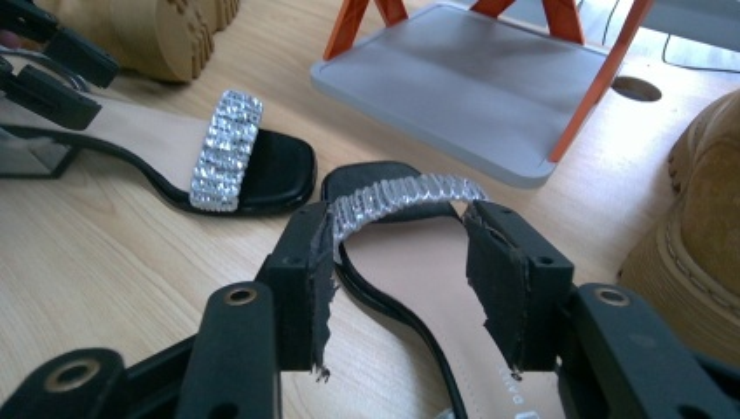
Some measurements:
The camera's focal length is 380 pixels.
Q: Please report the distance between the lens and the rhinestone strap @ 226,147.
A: 9.6 inches
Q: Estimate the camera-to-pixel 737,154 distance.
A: 6.9 inches
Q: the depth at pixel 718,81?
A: 15.8 inches
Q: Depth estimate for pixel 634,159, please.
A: 12.3 inches
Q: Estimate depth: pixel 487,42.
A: 16.7 inches
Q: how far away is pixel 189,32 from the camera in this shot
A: 13.7 inches
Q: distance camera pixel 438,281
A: 8.2 inches
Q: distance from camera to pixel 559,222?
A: 10.4 inches
